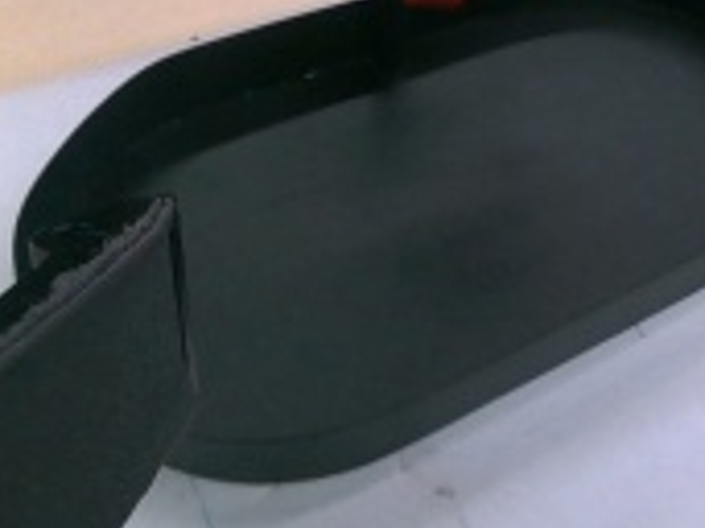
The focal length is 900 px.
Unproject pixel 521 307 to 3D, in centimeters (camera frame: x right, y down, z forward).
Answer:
(5.7, 1.4, 29.6)

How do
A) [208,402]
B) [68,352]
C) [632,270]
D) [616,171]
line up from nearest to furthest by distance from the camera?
[68,352], [208,402], [632,270], [616,171]

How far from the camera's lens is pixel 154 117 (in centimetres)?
33.1

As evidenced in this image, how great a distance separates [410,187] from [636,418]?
114 mm

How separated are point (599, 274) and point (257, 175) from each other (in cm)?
12.7

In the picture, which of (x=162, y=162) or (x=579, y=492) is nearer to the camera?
(x=579, y=492)

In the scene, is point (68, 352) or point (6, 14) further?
point (6, 14)

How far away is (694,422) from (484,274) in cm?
8.4

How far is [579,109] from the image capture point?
34.7 centimetres

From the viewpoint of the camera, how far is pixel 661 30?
37.2cm

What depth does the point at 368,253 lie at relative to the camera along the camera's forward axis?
1.017ft

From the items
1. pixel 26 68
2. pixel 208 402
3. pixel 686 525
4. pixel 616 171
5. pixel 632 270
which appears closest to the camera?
pixel 686 525

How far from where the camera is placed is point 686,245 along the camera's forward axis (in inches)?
12.13

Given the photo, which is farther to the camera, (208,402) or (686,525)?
(208,402)

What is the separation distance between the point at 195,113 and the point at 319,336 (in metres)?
0.102

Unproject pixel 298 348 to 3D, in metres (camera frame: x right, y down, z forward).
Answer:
(-0.015, 0.026, 0.291)

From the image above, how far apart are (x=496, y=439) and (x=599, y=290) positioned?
65 mm

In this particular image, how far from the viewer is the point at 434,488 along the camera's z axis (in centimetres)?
26.4

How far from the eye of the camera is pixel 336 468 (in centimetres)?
26.2

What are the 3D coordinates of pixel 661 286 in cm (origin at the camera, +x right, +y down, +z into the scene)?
(9.7, 0.7, 27.2)

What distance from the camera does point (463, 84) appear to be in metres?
0.355

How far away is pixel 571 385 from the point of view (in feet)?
0.918
